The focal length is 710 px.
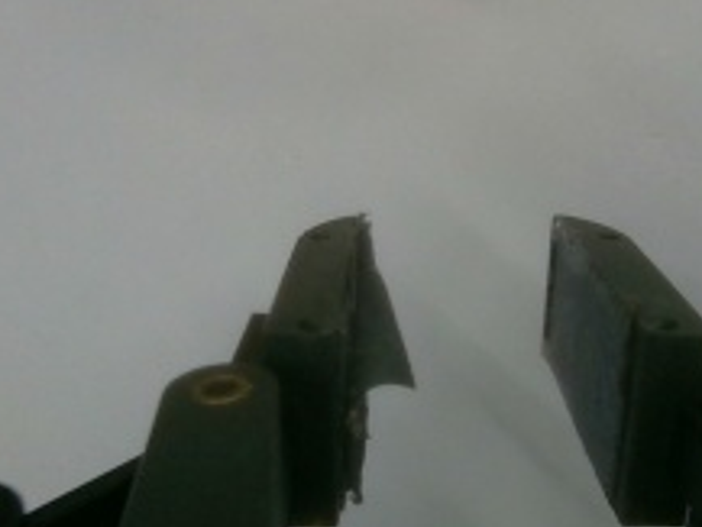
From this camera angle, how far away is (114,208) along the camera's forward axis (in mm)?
162

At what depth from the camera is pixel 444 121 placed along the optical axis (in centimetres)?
15.8

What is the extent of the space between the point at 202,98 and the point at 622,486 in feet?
0.43

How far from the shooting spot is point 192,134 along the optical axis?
0.17 m

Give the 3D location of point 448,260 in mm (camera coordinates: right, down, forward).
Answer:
(20, -1, 146)

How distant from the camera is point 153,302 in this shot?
15.3 centimetres

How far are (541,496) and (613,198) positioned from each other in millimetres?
62

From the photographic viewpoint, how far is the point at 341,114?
162mm

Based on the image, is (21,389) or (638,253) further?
(21,389)

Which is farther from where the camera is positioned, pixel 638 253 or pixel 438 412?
pixel 438 412

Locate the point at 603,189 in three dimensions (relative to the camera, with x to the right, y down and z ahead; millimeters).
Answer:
(54, -16, 147)

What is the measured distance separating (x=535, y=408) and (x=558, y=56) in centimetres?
8.2

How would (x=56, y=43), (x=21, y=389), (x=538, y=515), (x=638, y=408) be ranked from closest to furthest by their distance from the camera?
(x=638, y=408)
(x=538, y=515)
(x=21, y=389)
(x=56, y=43)

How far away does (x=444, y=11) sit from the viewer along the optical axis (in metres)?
0.17

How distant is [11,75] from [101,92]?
26mm

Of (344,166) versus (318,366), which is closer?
(318,366)

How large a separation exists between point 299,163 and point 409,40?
0.04 meters

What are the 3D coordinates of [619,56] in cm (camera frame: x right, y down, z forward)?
(6.3, -4.8, 15.7)

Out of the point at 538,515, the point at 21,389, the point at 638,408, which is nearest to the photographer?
the point at 638,408

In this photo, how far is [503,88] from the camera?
159 millimetres

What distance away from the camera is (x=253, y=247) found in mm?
154

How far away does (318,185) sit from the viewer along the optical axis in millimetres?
157

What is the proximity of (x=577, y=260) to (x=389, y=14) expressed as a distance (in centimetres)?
10.4
